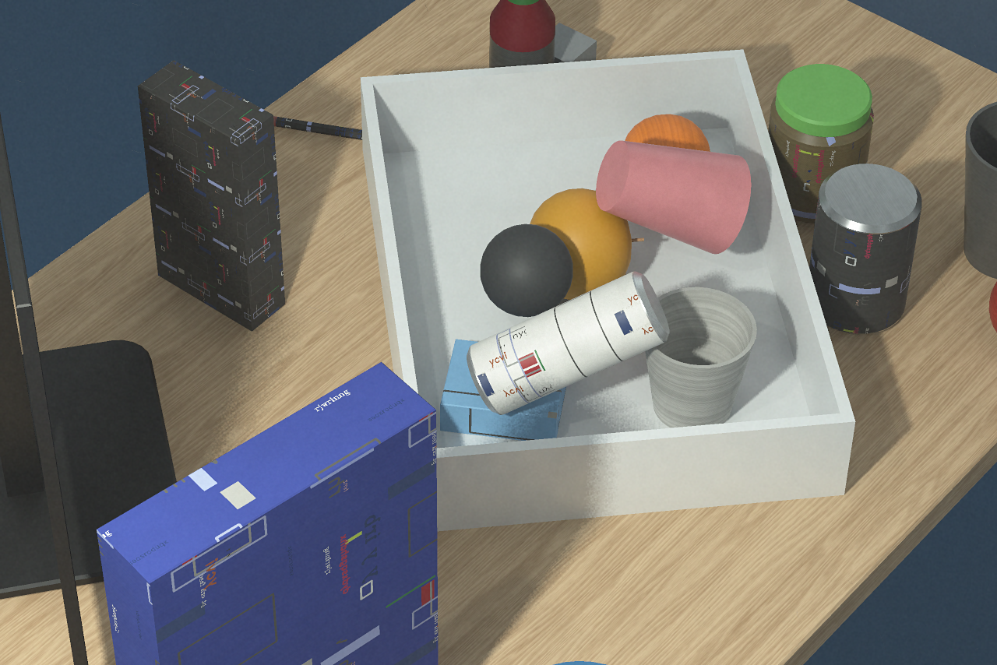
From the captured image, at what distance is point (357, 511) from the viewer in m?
1.538

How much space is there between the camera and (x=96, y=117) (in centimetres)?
353.7

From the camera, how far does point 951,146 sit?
2145 mm

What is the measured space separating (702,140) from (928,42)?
0.293 meters

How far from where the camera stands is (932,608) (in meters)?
2.970

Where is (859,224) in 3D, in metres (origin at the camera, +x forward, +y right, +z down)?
(1.918, 0.256, -0.077)

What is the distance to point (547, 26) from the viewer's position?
2.100 m

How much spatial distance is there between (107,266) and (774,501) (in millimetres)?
539

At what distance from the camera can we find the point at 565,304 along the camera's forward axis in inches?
73.06

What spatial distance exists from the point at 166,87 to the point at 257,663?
0.505 metres

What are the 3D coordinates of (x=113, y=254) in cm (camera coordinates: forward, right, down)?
(204.6, -29.2, -5.9)

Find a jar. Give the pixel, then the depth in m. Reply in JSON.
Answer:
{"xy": [819, 130], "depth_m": 2.010}

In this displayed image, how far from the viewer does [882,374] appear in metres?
1.966

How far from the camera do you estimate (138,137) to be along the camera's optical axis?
3511 mm

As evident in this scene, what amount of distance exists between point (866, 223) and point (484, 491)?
1.114 feet

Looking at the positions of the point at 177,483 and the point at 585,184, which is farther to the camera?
the point at 585,184

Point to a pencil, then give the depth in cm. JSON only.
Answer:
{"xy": [318, 128], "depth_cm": 214.2}

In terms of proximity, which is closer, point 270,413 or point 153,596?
point 153,596

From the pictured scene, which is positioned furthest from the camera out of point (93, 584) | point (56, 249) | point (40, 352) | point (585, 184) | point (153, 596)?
point (56, 249)
